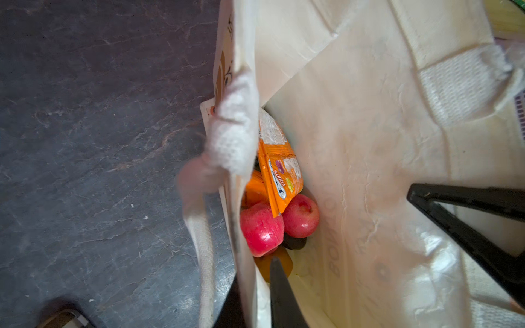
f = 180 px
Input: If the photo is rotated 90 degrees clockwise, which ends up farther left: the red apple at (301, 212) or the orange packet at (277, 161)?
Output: the red apple
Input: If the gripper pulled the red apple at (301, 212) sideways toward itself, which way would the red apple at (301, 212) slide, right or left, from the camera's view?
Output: left
